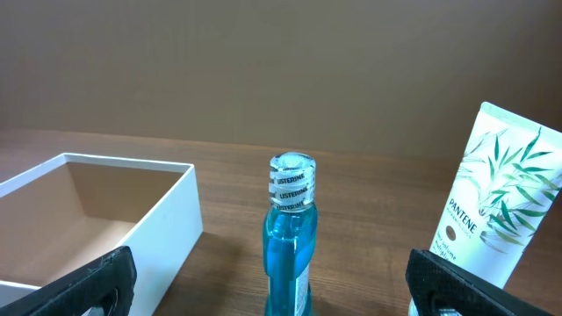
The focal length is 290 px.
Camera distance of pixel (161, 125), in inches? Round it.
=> 26 inches
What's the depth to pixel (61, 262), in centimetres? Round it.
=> 34 centimetres
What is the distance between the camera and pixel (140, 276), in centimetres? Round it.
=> 25 centimetres
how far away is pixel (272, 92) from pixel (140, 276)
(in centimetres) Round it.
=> 43 centimetres
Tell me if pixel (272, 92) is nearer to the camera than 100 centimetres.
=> yes
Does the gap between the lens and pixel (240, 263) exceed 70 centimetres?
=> no
